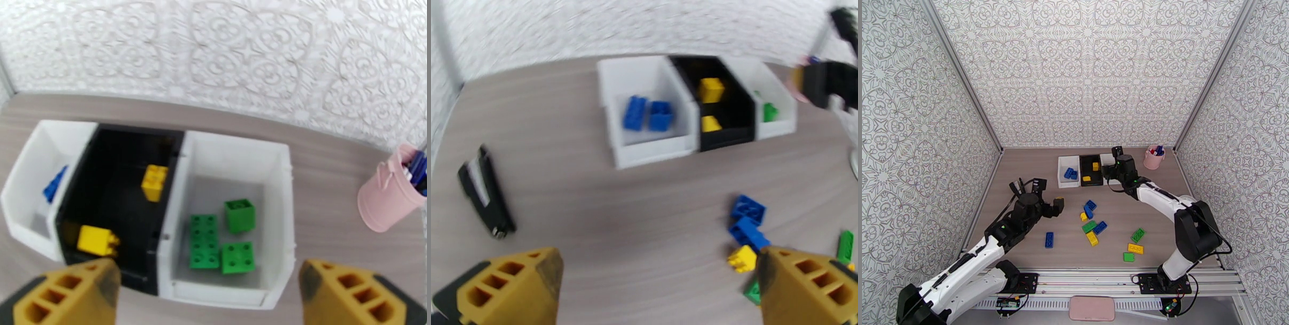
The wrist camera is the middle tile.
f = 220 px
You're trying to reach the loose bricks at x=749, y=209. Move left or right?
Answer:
right
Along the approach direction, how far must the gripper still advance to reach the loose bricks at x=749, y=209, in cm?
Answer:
around 17.0 centimeters
